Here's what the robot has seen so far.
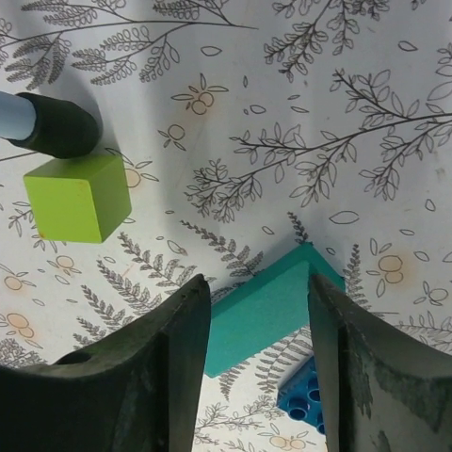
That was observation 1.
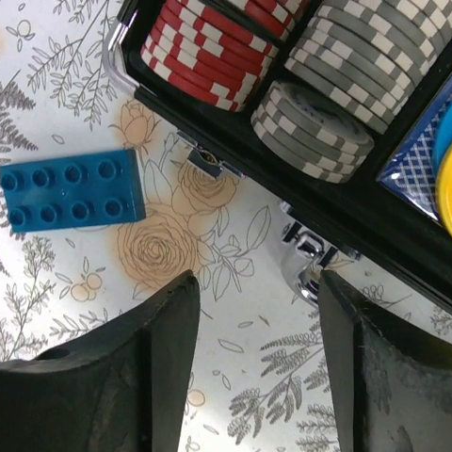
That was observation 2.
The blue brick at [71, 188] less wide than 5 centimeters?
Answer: Yes
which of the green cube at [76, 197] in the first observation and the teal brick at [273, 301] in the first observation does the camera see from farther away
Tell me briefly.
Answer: The teal brick, it's more distant.
